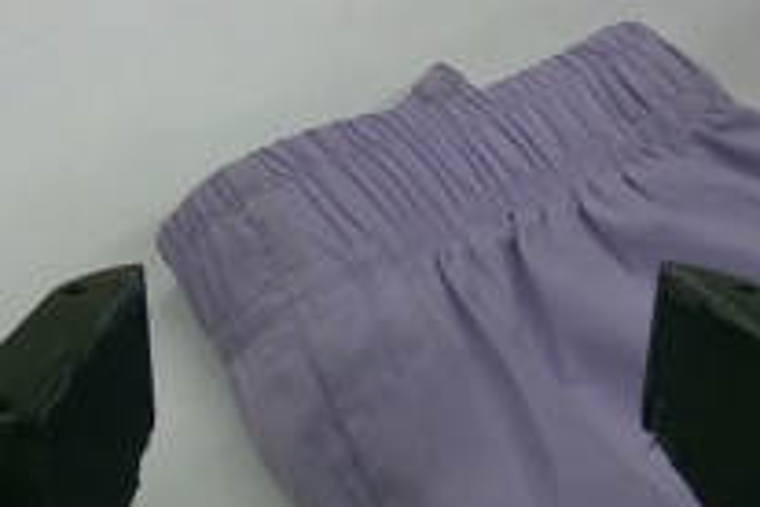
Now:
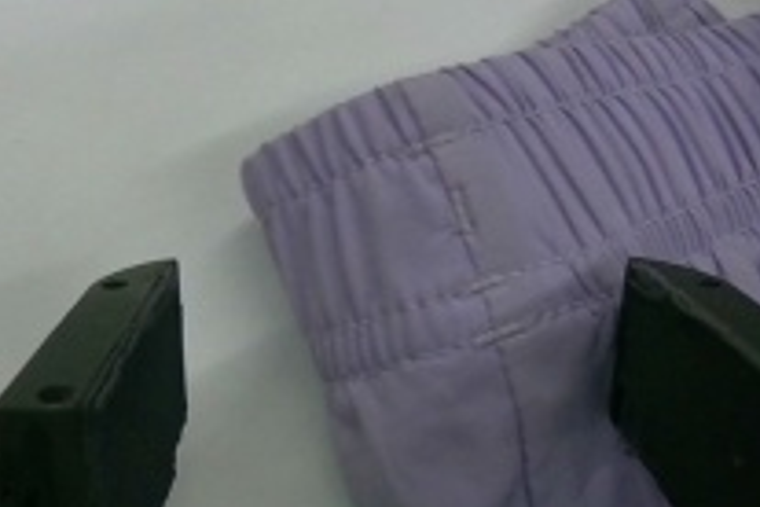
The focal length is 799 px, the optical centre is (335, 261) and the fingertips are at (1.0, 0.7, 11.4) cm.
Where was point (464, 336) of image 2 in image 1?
[278, 316]
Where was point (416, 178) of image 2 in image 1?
[238, 224]
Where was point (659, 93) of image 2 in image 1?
[416, 141]
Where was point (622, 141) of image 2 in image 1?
[384, 175]
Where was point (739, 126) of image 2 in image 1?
[483, 156]
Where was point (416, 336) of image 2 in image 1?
[254, 322]
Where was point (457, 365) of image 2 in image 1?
[276, 335]
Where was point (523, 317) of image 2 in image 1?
[310, 296]
